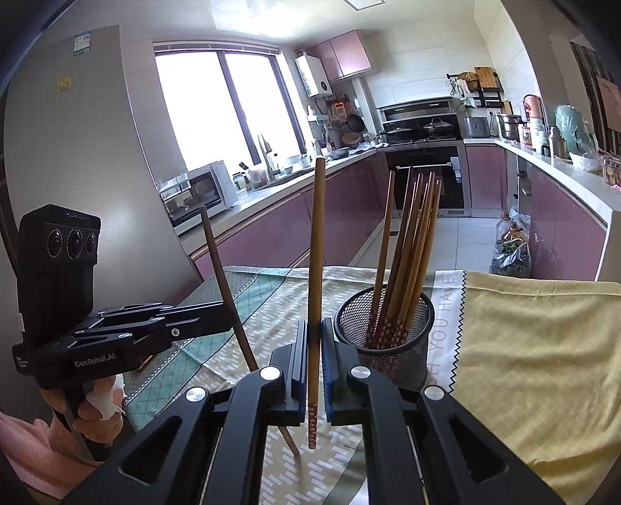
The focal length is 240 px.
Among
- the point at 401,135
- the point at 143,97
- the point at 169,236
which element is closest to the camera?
the point at 169,236

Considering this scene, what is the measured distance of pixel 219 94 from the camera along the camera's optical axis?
4.792 ft

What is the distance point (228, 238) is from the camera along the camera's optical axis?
920 millimetres

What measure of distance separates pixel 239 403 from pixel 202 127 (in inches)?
74.07

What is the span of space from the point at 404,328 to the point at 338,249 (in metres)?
1.463

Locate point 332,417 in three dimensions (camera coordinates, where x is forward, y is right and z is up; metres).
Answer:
(0.068, 0.007, -0.049)

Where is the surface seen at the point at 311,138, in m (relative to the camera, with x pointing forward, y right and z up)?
(2.251, 0.000, 1.375)

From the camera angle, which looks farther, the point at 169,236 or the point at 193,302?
the point at 169,236

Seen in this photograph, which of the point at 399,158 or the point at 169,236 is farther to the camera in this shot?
the point at 399,158

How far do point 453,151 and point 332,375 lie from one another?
7.894ft

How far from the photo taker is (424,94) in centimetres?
193.3

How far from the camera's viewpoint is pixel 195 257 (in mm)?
800

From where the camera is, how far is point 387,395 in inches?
2.63

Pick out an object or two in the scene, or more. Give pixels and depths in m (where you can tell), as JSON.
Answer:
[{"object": "yellow cloth", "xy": [535, 357]}, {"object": "lighter chopstick", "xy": [316, 272], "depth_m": 0.112}]

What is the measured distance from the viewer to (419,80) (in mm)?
1851

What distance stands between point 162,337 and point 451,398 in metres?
0.146

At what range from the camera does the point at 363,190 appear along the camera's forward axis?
2.026 metres

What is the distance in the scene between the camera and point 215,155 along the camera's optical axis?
1.531 meters
